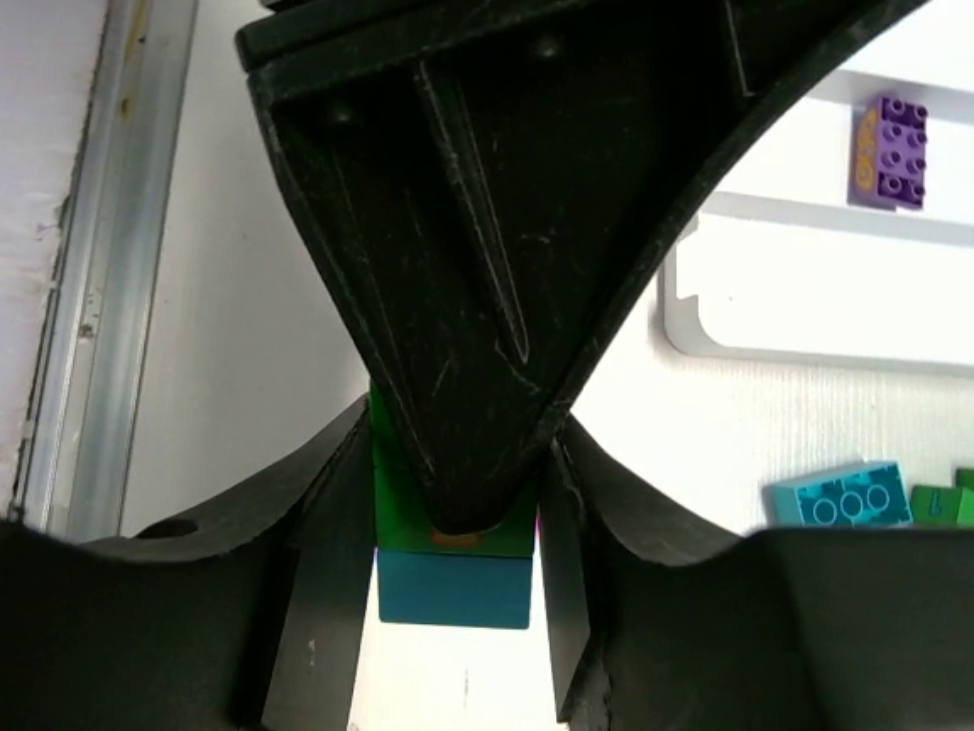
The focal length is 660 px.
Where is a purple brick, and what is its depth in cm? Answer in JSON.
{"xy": [888, 139], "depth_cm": 37.2}
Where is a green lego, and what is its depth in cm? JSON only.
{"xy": [934, 505], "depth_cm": 34.9}
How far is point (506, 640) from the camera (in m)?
0.31
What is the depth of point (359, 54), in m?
0.08
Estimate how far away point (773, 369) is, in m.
0.36
